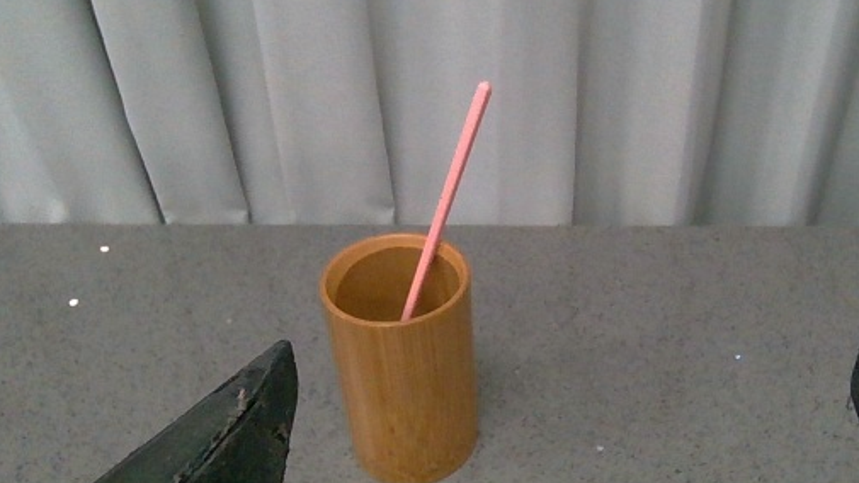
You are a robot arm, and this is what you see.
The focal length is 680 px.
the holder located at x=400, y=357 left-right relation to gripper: left
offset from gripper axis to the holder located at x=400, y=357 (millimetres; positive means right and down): (-62, 170)
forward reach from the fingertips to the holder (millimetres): 185
